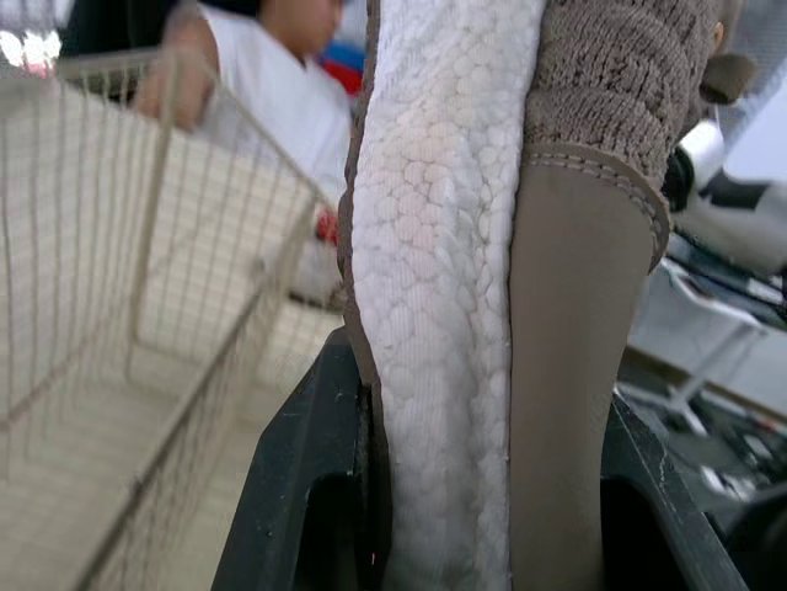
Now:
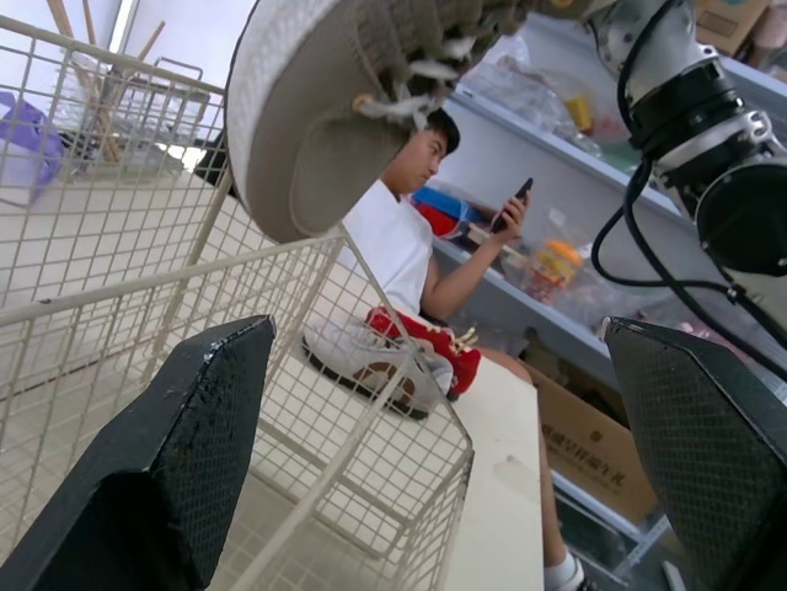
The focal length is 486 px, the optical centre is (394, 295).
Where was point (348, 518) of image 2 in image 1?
hidden
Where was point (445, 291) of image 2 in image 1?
hidden
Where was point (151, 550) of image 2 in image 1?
on the gripper
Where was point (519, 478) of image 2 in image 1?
hidden
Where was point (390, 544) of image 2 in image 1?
hidden
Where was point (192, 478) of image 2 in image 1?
on the gripper
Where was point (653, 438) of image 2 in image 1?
on the gripper
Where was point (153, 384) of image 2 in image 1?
on the gripper
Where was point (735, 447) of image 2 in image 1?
on the gripper
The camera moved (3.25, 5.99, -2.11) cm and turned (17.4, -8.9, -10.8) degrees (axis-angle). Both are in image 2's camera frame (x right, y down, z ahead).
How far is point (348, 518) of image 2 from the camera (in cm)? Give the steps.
Same point in image 1: hidden, so can't triangulate
Estimated depth: about 35.7 cm
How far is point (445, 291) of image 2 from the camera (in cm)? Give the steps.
Same point in image 1: hidden, so can't triangulate
Estimated depth: about 117.7 cm
